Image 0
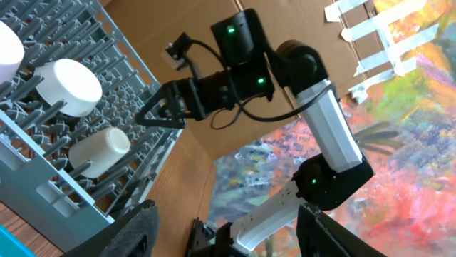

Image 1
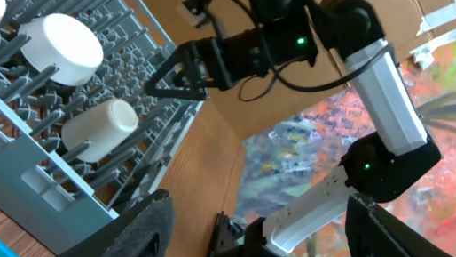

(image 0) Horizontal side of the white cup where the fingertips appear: right
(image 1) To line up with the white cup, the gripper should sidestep left.
